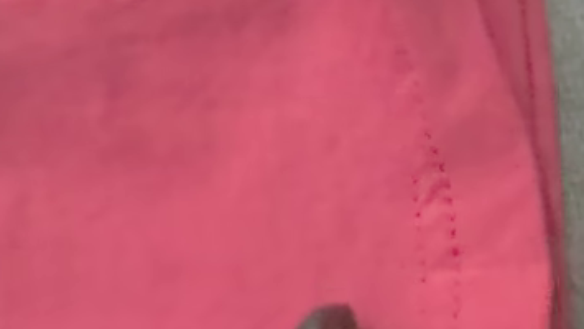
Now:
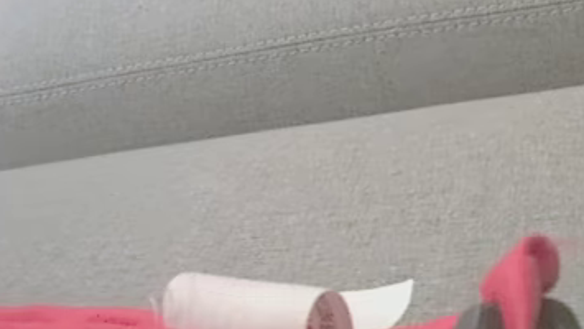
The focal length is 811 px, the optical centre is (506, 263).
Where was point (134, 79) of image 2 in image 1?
out of view
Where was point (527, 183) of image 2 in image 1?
out of view
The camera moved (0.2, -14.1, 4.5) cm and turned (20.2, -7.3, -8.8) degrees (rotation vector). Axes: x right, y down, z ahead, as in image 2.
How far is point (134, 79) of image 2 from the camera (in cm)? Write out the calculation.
Match in image 1: out of view, so can't triangulate
Depth ~ 49.3 cm
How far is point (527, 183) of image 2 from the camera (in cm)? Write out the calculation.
Match in image 1: out of view, so can't triangulate
Depth ~ 26.7 cm
